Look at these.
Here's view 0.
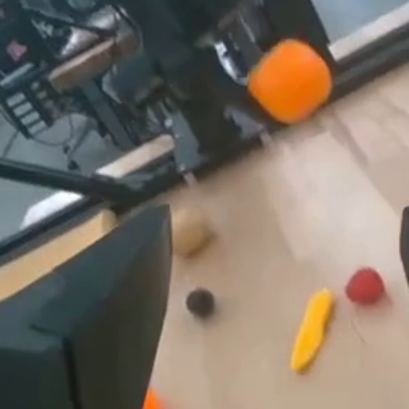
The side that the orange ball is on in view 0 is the right.
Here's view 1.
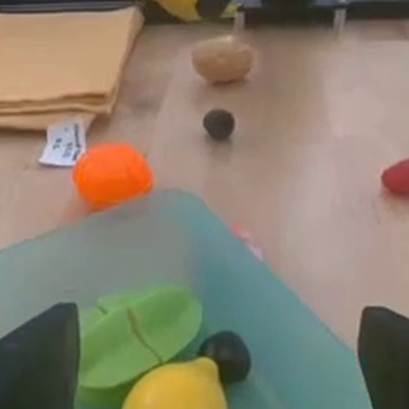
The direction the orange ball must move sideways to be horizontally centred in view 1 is right.
